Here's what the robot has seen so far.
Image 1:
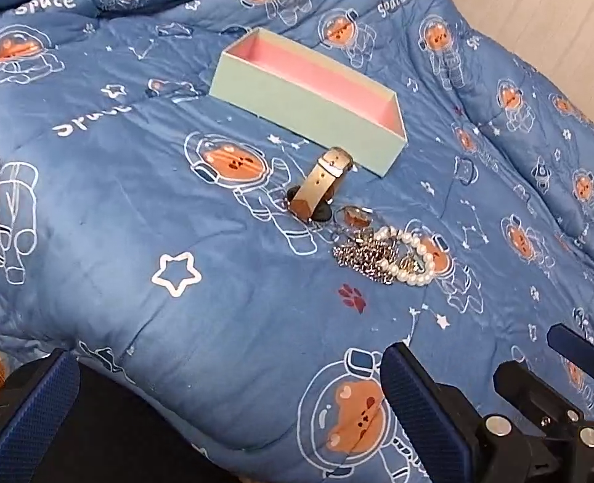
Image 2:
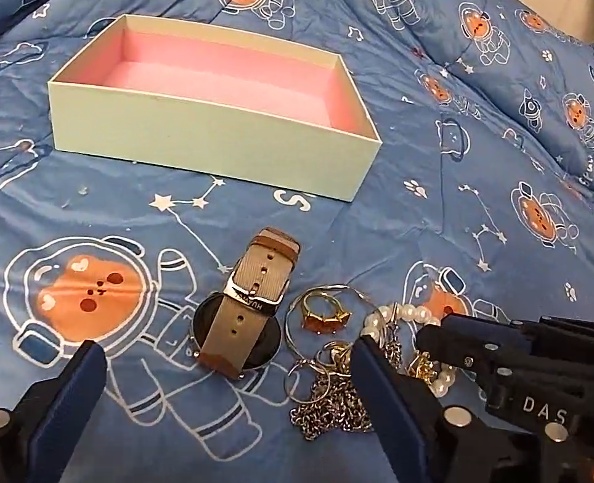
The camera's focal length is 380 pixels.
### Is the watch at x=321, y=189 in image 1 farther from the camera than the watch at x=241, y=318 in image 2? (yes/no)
yes

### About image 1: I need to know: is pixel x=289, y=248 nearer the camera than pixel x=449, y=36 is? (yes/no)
yes

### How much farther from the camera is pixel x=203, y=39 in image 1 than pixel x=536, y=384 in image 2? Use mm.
337 millimetres

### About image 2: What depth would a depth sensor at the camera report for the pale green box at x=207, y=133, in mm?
203 millimetres

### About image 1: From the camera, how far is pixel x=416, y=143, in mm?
505 millimetres

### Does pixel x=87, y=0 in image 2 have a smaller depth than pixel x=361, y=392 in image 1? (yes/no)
no

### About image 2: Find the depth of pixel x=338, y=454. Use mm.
136 millimetres

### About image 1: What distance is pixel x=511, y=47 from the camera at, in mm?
1180 millimetres

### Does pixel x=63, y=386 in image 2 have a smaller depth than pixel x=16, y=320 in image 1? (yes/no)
yes

